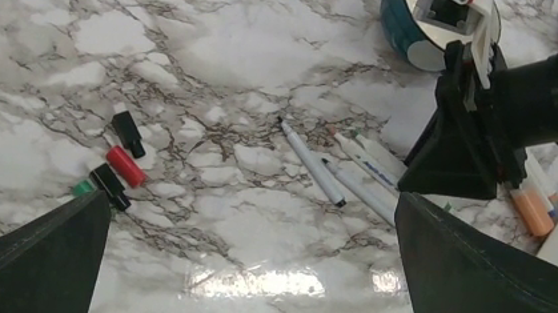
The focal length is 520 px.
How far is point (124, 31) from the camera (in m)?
0.40
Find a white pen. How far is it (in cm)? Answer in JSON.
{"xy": [316, 168], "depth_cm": 42.1}
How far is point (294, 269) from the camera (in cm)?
39.0
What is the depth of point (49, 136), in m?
0.35
